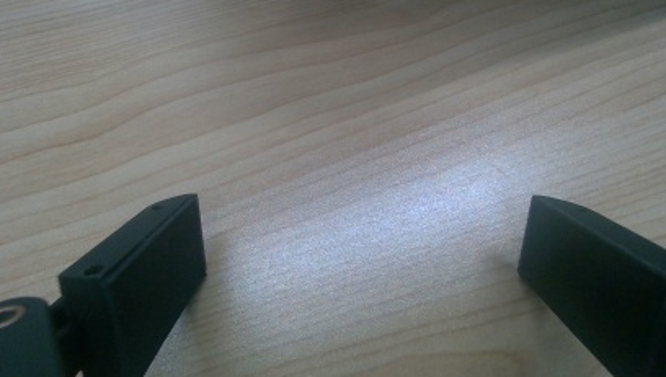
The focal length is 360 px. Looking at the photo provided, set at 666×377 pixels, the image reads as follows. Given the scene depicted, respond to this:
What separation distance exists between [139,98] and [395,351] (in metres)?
0.15

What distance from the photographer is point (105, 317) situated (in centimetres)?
6.0

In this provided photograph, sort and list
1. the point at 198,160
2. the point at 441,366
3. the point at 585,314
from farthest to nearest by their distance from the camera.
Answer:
the point at 198,160 > the point at 441,366 > the point at 585,314

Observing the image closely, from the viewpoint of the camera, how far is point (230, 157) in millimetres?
142

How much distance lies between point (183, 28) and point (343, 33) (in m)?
0.08

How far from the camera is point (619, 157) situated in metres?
0.14

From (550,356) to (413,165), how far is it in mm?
76

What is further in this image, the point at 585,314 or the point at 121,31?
the point at 121,31

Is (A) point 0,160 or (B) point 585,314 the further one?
(A) point 0,160

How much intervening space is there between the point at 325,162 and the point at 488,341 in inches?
3.27

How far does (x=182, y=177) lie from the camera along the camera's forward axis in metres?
0.14

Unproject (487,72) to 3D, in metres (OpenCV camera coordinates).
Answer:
(0.071, -0.054, 0.163)

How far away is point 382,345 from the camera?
0.356 ft

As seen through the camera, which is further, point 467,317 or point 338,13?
point 338,13

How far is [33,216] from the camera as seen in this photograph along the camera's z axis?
0.13 metres

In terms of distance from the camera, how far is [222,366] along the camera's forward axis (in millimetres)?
106

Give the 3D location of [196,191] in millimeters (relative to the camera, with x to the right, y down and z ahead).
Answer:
(-52, 1, 135)

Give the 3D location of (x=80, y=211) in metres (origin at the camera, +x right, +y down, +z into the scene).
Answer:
(-0.095, 0.009, 0.131)

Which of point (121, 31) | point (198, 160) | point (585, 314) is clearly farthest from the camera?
point (121, 31)

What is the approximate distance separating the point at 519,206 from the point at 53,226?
0.564 ft

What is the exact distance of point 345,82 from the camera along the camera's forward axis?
16.1 centimetres

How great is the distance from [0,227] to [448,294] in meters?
0.16

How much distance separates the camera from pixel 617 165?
13.8 centimetres
